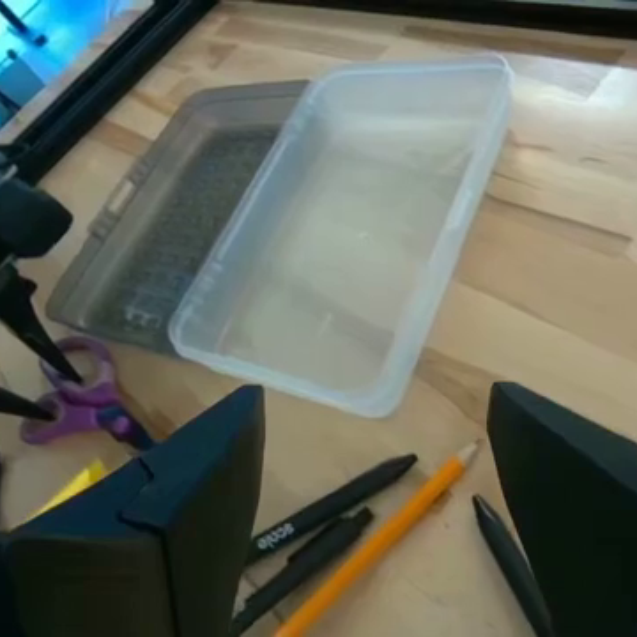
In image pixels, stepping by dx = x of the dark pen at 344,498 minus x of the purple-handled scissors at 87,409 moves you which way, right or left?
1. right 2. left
1
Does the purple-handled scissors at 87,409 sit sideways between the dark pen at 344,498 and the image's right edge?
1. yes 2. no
2
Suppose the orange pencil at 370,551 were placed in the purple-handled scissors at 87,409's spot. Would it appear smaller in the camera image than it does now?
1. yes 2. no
1
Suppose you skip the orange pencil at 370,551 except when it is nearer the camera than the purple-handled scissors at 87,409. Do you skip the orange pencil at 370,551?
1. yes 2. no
2
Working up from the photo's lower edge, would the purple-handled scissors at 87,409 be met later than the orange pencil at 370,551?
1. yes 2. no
1
